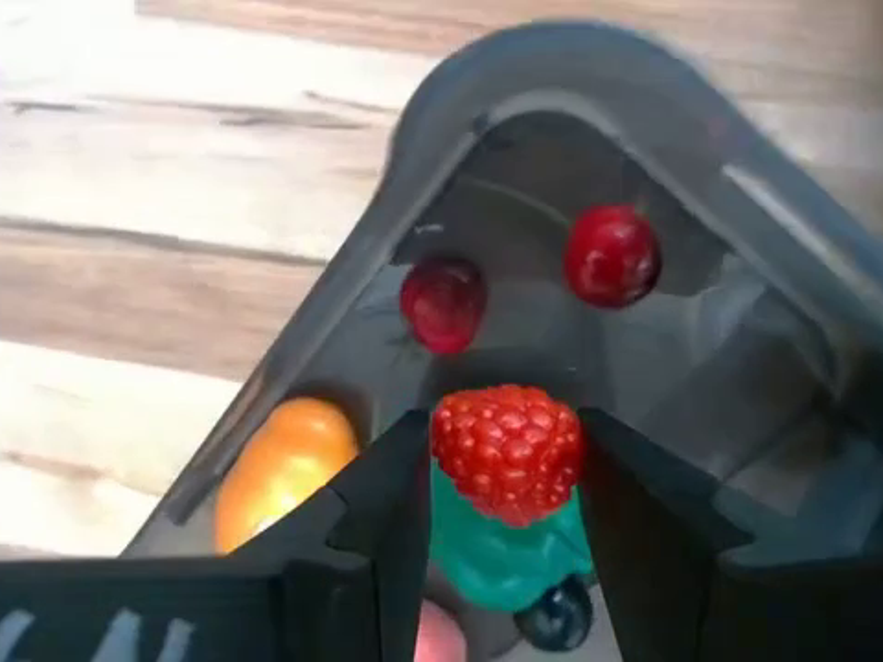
How much jaw opening does the red berry at [613, 249] require? Answer in mm. Number only.
21

whats closer to the camera the red berry at [613, 249] or the bumpy red toy raspberry at [506, 433]
bumpy red toy raspberry

